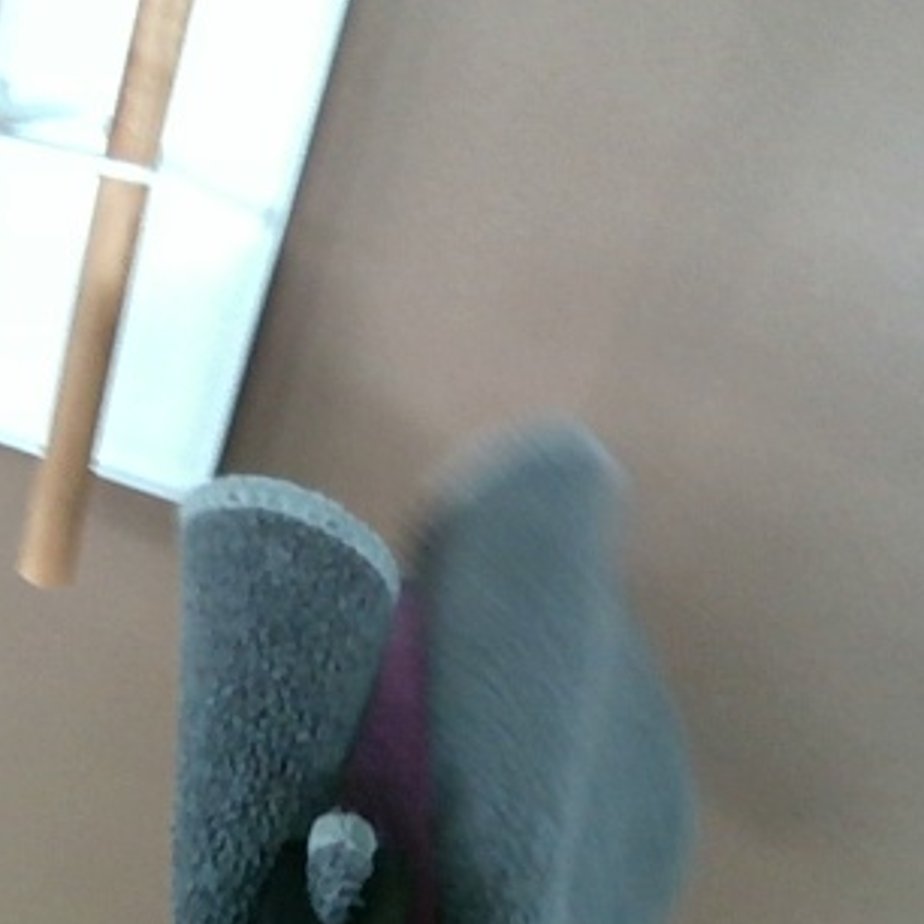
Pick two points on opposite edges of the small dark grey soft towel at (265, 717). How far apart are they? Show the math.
Actual size: about 3.2 cm
Edges: (180, 715), (358, 720)
Size in pixels = sqrt((358 - 180)^2 + (720 - 715)^2) = 178 px
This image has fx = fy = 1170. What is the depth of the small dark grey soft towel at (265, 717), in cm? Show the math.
Distance = focal length * actual size / size in pixels = 1170 * 3.2 / 178 = 21.0 cm
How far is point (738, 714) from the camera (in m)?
0.443
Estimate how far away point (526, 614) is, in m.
0.255
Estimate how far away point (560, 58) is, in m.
0.372
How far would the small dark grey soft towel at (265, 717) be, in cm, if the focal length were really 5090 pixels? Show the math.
Distance = focal length * actual size / size in pixels = 5090 * 3.2 / 178 = 91.5 cm
